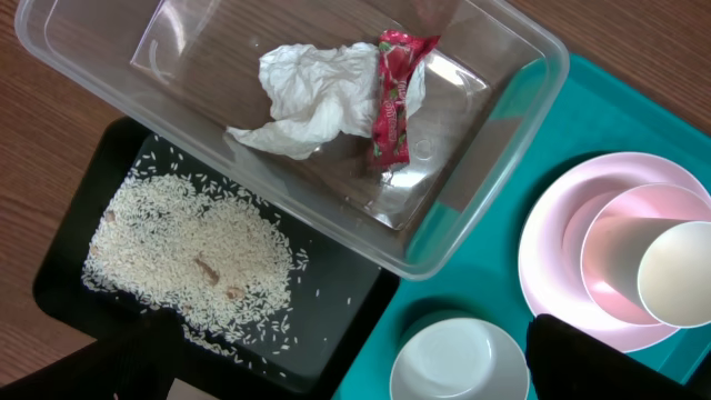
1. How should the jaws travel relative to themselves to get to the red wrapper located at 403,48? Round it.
right 0.04 m; up 0.05 m; forward 0.25 m
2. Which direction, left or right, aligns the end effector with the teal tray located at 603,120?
right
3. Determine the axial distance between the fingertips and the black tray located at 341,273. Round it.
approx. 0.21 m
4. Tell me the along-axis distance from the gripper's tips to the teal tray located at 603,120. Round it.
approx. 0.26 m
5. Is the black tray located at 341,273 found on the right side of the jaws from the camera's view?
no
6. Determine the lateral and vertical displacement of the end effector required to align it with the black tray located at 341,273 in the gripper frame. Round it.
left 0.01 m; down 0.14 m
